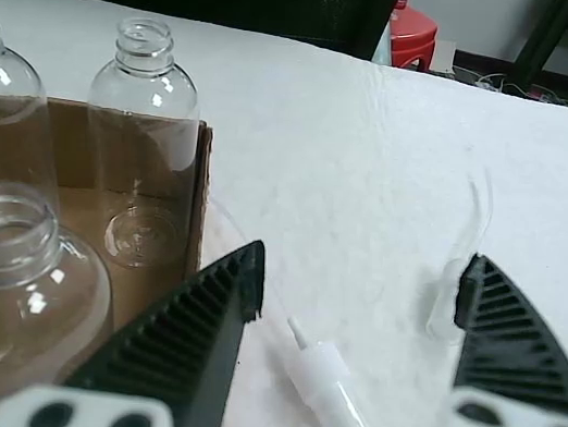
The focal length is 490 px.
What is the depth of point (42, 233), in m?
0.101
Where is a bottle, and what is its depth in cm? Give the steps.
Location: (144, 101)
Edges: (93, 142), (196, 142)
Size in the image = 196 - 93 = 103 px
Real size: about 3.8 cm
Depth = focal length * real size / size in the image = 490 * 3.8 / 103 = 18.1 cm
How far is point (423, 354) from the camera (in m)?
0.227
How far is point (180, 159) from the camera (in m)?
0.192
